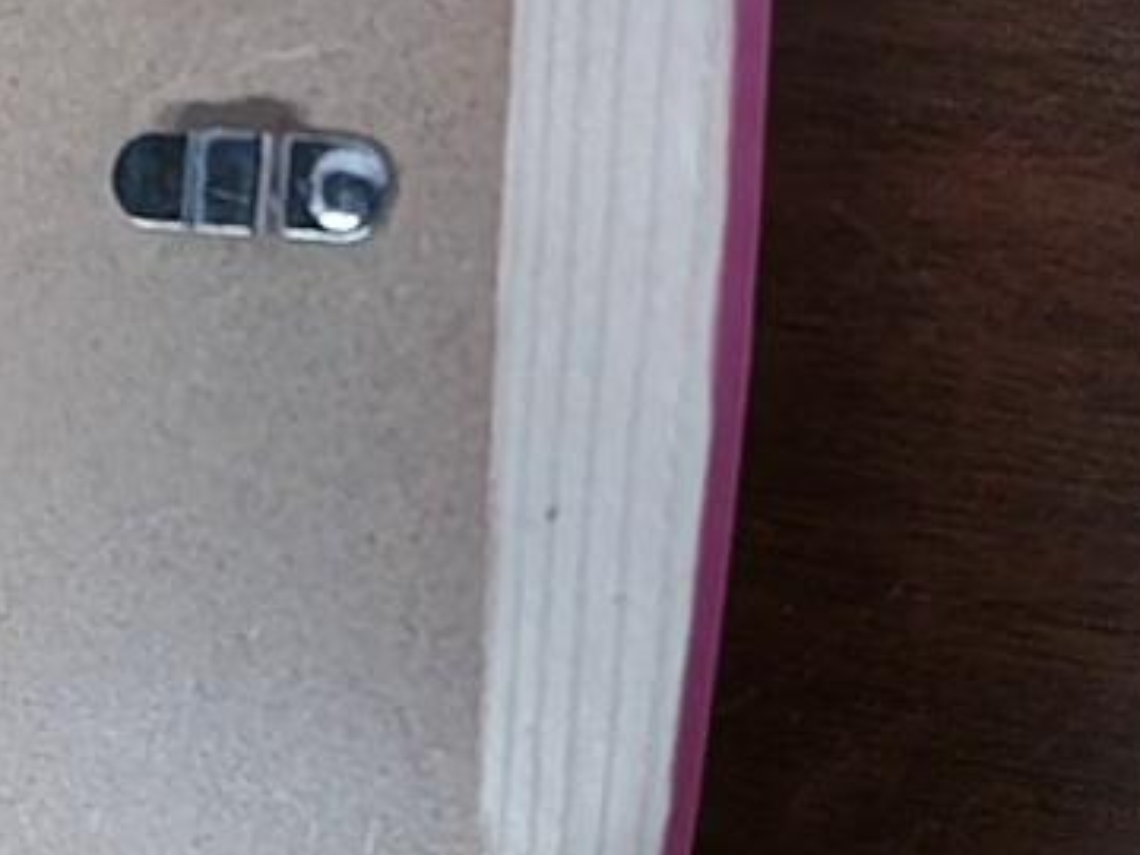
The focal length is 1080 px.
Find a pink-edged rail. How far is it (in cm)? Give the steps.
Position in the image: (606, 353)
Edge pixels: (492, 470), (735, 484)
Span in the image = sqrt((735 - 492)^2 + (484 - 470)^2) = 243 px
True span: about 1.8 cm
Depth = focal length * true span / span in the image = 1080 * 1.8 / 243 = 8.0 cm
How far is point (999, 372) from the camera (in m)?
0.076
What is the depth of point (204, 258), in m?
0.092
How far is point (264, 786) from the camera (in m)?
0.099
